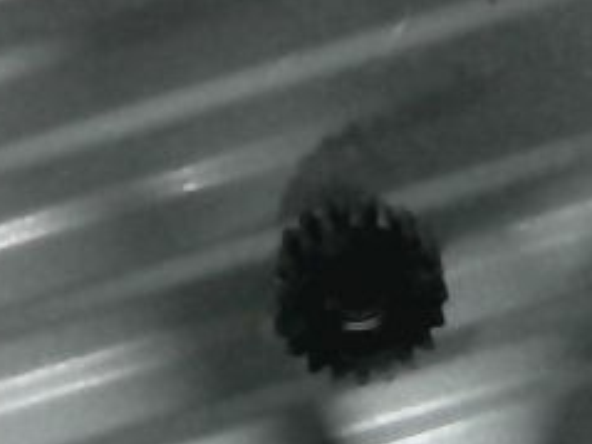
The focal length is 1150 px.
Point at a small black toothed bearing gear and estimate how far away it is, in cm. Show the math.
Location: (365, 291)
Edges: (358, 378), (366, 197)
Apparent size = sqrt((366 - 358)^2 + (378 - 197)^2) = 181 px
Physical size: about 2.2 cm
Distance from the camera = focal length * physical size / apparent size = 1150 * 2.2 / 181 = 14.0 cm
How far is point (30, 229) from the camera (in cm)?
14.6
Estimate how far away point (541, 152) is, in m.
0.146
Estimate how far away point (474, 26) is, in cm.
14.2
